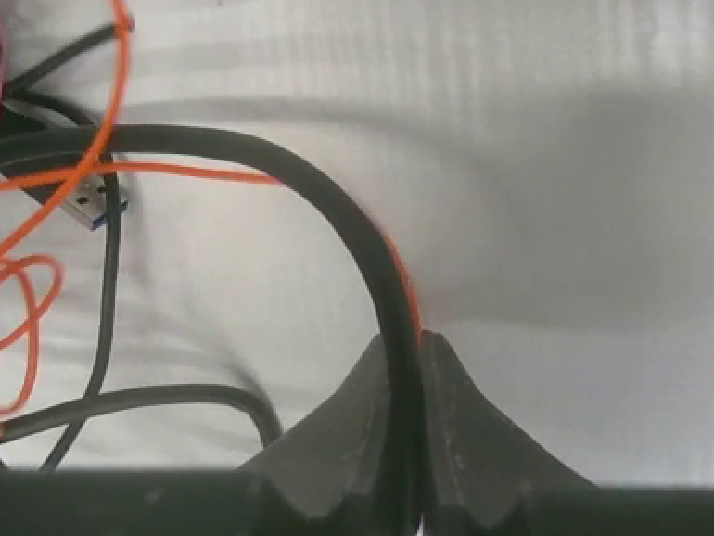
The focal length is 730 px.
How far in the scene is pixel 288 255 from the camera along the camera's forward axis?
0.172 m

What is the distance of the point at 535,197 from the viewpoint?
0.458ft

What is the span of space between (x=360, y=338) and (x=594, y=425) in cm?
5.6

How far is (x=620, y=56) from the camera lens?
124mm

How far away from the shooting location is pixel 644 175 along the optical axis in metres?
0.128

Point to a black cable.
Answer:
[355,238]

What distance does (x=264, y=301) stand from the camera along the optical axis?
0.592 ft

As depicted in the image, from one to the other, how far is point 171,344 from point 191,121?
63mm

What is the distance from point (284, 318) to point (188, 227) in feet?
0.110

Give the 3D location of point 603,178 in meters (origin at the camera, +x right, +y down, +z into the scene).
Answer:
(0.046, -0.017, 0.132)

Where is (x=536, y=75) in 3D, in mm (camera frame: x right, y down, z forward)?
(33, -36, 132)

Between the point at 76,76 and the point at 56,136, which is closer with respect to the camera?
the point at 56,136

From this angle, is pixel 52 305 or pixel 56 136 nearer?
pixel 56 136

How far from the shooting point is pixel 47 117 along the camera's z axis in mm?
193

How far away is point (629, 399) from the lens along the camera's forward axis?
0.143 meters

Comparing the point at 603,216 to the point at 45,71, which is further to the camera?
the point at 45,71

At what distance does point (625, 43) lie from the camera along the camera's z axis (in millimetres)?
123

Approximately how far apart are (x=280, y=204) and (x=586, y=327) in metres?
0.074
